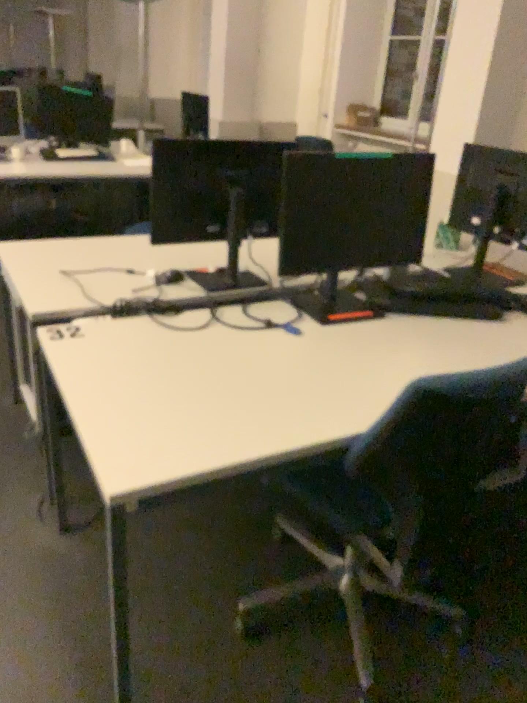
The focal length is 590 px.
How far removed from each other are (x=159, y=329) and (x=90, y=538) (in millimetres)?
745

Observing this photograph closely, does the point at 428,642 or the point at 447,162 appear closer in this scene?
the point at 428,642

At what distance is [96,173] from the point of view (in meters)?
4.22

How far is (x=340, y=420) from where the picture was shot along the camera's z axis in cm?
137

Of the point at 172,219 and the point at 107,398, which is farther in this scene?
the point at 172,219

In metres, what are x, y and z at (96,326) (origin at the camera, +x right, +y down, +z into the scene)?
(-0.49, -0.05, 1.74)

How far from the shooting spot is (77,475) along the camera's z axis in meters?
1.94

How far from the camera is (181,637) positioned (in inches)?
65.0

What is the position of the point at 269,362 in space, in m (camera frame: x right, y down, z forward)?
(0.02, 0.05, 1.62)

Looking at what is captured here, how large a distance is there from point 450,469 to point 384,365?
383 mm

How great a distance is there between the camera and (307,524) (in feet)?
6.71

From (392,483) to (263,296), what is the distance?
926mm

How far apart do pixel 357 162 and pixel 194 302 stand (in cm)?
68

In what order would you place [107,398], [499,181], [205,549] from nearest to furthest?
1. [107,398]
2. [205,549]
3. [499,181]

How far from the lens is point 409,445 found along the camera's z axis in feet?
4.10

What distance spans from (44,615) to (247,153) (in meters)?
1.59

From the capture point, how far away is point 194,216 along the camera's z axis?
205 centimetres

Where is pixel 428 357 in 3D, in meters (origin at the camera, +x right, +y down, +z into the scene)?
(0.48, 0.04, 1.71)

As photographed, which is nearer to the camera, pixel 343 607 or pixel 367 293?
pixel 343 607

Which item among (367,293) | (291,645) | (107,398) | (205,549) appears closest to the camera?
(107,398)

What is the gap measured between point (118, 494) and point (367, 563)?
986 millimetres

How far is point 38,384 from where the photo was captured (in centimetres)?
193

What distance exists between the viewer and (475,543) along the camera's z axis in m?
2.04
